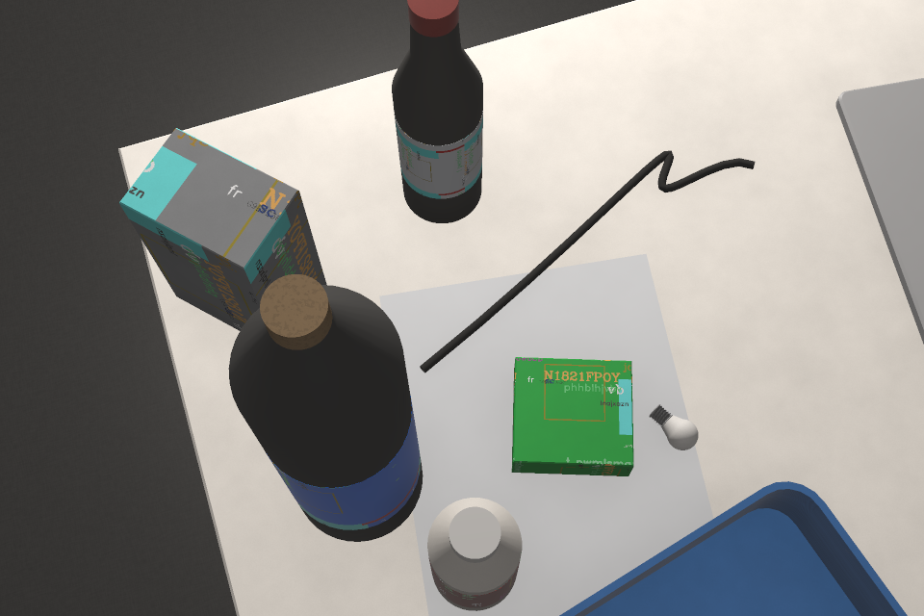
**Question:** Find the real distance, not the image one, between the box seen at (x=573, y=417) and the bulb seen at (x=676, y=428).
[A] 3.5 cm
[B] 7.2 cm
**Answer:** B

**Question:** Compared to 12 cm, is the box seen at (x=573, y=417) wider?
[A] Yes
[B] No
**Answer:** B

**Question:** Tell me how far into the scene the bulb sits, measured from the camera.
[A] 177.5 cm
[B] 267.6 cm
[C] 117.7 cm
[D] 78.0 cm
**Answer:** D

